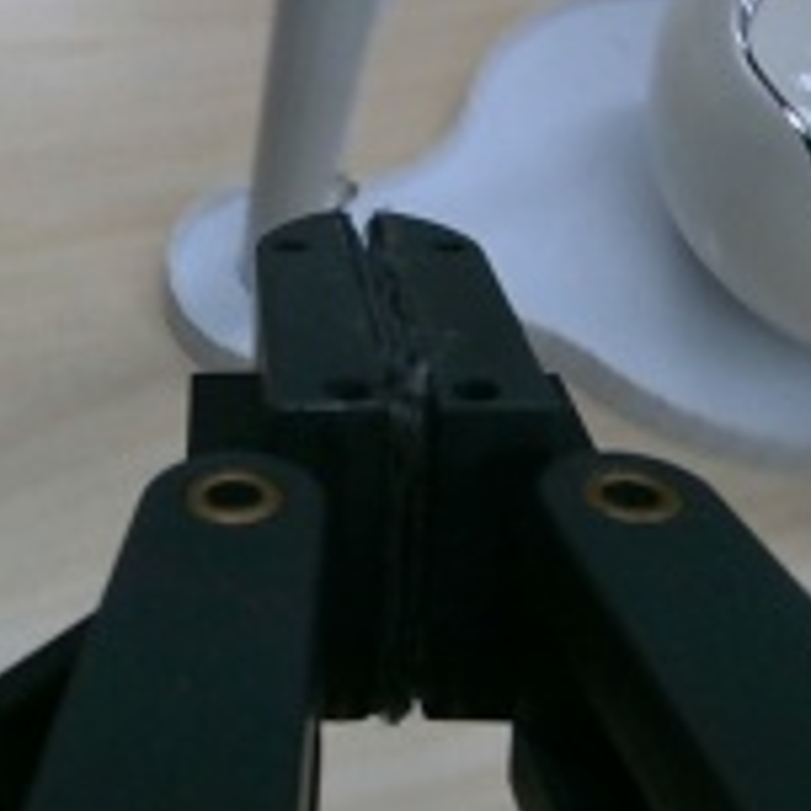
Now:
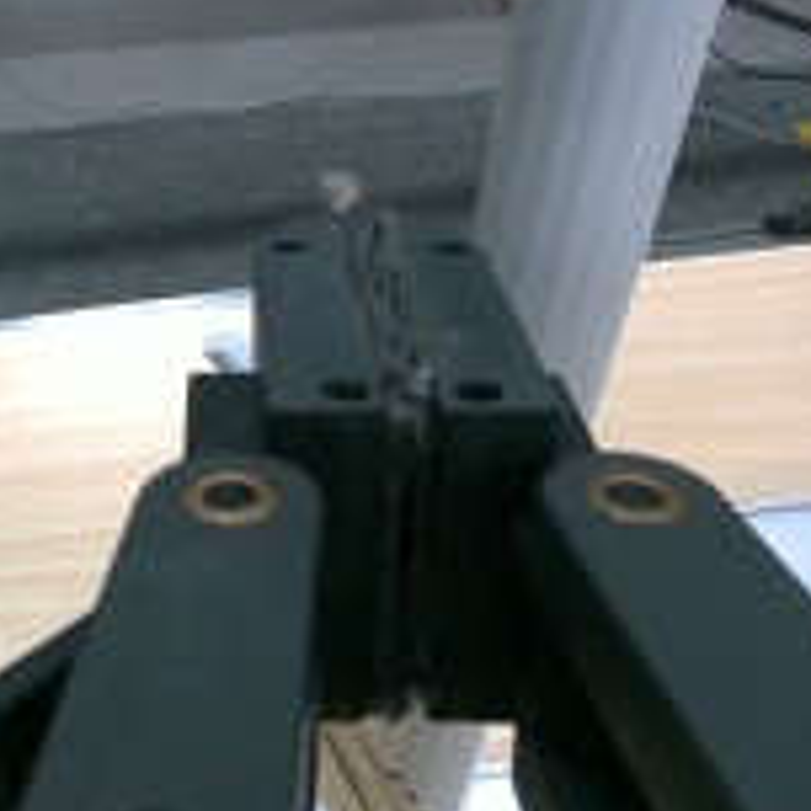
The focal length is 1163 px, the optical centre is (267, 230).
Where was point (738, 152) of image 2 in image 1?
out of view
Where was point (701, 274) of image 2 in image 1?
out of view
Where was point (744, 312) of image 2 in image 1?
out of view
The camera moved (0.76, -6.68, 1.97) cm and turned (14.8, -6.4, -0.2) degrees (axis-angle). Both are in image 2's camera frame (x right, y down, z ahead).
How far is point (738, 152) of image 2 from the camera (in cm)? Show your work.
Same point in image 1: out of view, so can't triangulate
Estimated depth ~ 161.7 cm
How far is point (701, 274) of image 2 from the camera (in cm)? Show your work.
Same point in image 1: out of view, so can't triangulate
Estimated depth ~ 46.3 cm
